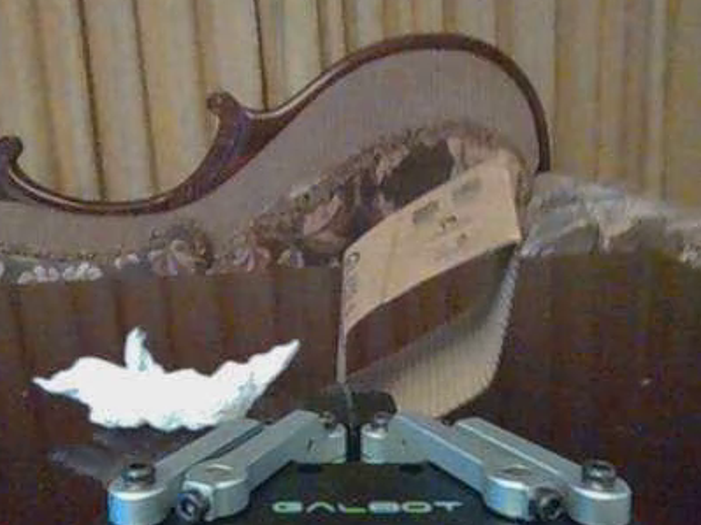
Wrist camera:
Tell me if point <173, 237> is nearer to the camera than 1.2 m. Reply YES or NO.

NO.

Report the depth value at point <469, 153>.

Somewhere near 1.47 m.

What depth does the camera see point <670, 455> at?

0.29 m, roughly.

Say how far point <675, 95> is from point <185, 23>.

About 1.59 m, straight-line.

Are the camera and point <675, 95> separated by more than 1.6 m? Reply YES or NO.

YES.

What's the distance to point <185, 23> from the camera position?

Estimated at 2.12 m.

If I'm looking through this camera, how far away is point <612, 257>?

0.58 m, roughly.

